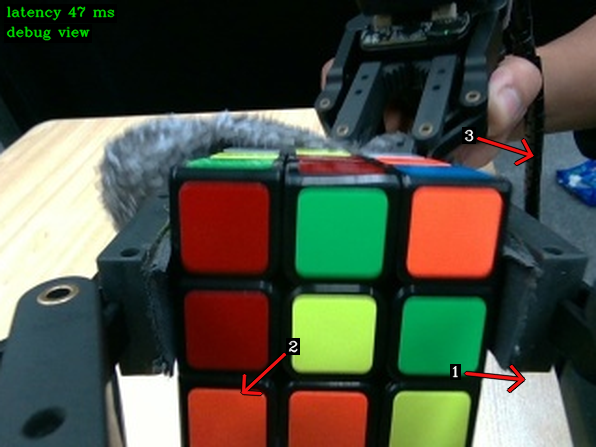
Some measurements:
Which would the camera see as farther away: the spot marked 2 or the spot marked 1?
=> The spot marked 1, it's more distant.
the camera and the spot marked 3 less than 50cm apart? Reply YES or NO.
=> YES
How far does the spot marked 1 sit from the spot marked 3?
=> Close to 13.7cm.
